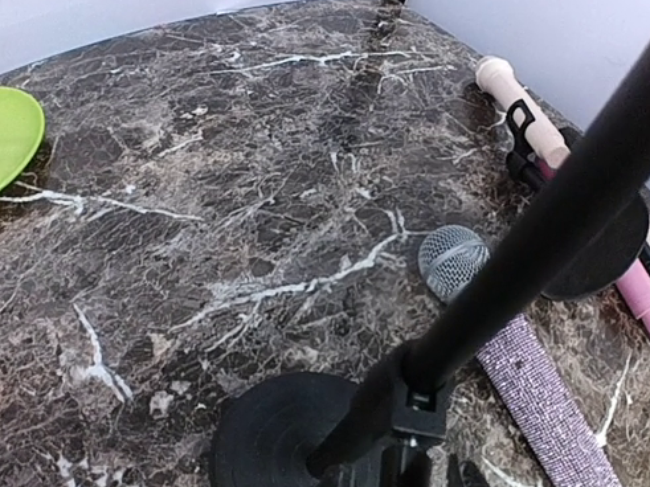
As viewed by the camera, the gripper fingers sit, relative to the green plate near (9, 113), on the right.
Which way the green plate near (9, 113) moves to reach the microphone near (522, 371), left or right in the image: right.
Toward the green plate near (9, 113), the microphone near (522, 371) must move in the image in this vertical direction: up.
